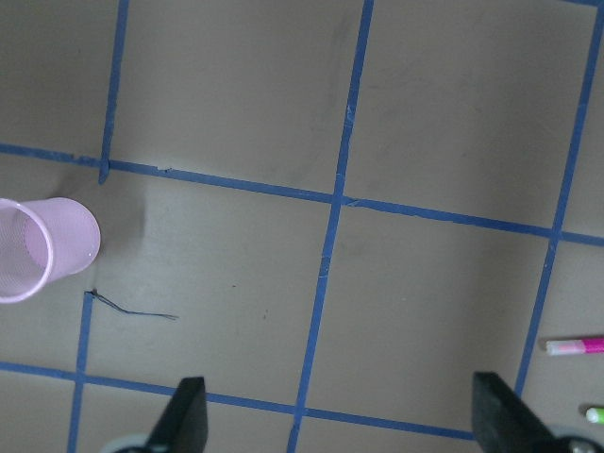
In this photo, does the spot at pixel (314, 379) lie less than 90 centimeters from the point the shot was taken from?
yes
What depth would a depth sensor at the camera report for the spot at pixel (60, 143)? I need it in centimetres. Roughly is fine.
about 45 centimeters
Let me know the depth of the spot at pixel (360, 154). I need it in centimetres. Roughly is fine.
about 46 centimeters
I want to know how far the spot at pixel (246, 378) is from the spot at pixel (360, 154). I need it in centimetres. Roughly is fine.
about 27 centimeters
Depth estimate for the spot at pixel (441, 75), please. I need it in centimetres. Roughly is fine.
about 45 centimeters
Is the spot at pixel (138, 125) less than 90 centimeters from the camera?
yes
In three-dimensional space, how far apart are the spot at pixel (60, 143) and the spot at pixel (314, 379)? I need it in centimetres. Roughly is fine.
about 37 centimeters
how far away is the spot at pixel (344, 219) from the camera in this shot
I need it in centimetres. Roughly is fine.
about 47 centimeters
